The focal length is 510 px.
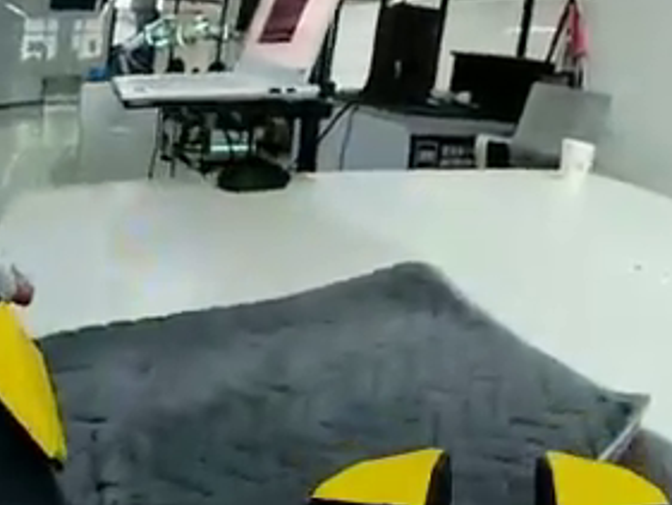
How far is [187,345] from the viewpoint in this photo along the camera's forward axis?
278 millimetres

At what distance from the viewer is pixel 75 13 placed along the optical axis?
5.248 meters

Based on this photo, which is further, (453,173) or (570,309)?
(453,173)

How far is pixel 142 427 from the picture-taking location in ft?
0.659

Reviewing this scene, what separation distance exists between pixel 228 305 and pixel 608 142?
276.1 cm

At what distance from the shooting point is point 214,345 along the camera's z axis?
28.0cm

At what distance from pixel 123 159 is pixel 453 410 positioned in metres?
4.041

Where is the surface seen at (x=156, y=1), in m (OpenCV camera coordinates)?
(-2.457, -3.017, 5.546)

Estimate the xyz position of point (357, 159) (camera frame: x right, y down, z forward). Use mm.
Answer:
(104, -476, 2571)

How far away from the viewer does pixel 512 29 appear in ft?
12.148

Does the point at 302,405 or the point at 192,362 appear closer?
the point at 302,405

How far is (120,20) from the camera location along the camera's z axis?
18.140ft

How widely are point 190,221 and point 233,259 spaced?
115mm

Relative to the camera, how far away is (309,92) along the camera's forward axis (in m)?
0.635

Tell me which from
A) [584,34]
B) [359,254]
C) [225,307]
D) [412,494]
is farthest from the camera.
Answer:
[584,34]

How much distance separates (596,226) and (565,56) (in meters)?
2.267

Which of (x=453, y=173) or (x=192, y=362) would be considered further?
(x=453, y=173)

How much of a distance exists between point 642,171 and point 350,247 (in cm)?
254.6

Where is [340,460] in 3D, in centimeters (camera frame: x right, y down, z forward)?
(-0.2, 8.6, 19.8)

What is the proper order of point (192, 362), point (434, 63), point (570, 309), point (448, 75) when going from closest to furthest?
1. point (192, 362)
2. point (570, 309)
3. point (434, 63)
4. point (448, 75)

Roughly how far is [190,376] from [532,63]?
3.476 m

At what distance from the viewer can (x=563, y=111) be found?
7.468 feet

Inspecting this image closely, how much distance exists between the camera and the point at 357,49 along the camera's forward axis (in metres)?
5.412
